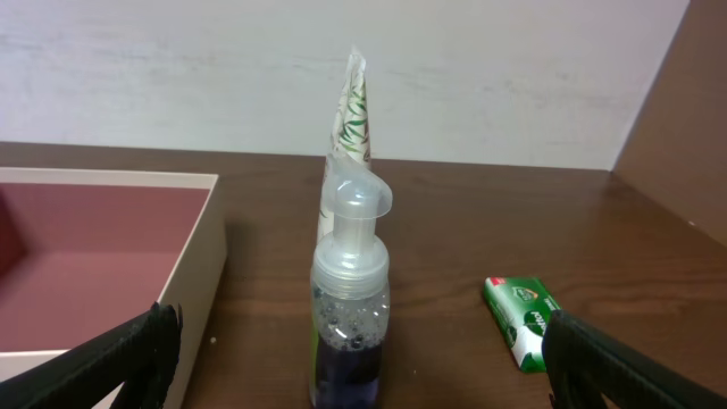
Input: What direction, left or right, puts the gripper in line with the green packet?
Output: right
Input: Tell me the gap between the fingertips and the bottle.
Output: 8.9 cm
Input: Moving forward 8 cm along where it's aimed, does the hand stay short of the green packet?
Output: yes
